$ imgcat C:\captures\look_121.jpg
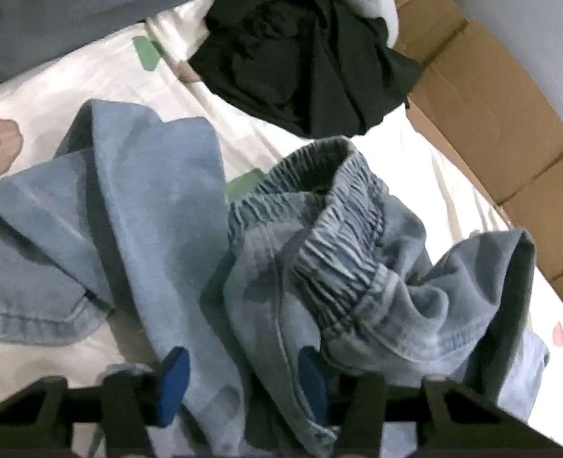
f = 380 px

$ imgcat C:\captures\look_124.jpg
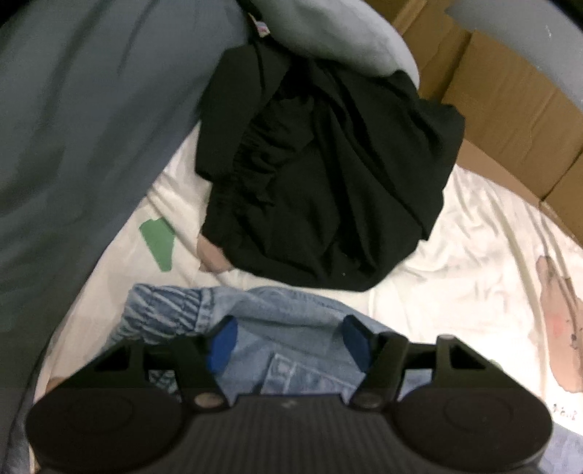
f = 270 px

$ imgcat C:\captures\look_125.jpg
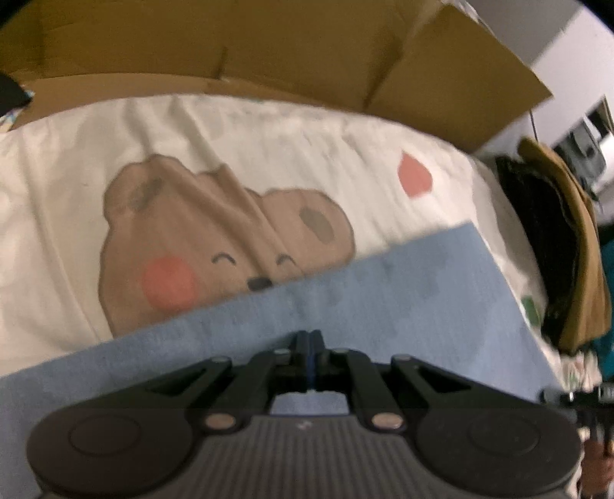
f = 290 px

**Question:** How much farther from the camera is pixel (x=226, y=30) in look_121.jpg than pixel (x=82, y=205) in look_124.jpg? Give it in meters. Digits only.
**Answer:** 0.221

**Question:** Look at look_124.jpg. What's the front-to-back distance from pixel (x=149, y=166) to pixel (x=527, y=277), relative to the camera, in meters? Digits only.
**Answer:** 0.065

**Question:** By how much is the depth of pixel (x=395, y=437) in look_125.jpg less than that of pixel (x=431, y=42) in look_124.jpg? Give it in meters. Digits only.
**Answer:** 0.198

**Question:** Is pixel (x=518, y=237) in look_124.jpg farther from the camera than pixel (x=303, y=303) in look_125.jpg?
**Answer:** yes

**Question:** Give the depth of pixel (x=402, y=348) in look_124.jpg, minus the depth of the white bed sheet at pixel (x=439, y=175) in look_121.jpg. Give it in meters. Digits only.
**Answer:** -0.428

